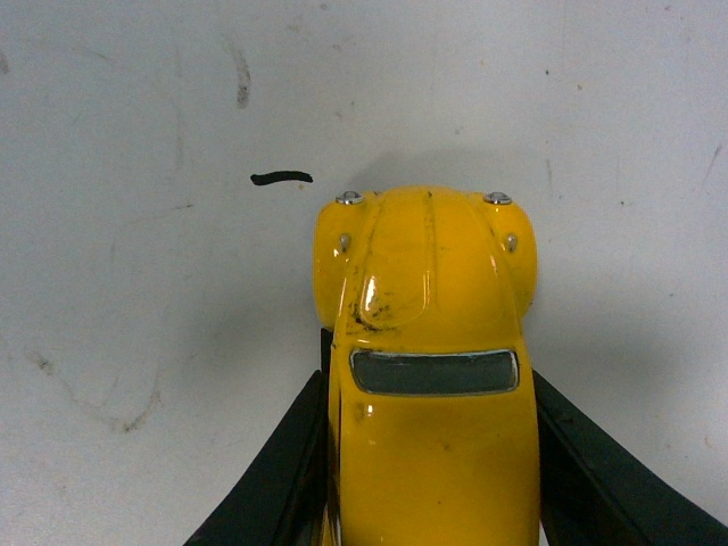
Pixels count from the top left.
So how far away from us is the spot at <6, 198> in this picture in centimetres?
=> 10.2 centimeters.
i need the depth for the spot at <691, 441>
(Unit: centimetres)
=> 12.8 centimeters.
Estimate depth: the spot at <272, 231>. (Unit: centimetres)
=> 10.8 centimeters.
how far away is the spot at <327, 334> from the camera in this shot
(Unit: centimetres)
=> 10.4 centimeters.
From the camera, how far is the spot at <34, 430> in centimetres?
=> 10.1 centimeters.
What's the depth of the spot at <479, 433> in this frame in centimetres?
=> 7.4 centimeters.
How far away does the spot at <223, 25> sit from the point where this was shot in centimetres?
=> 11.1 centimeters.
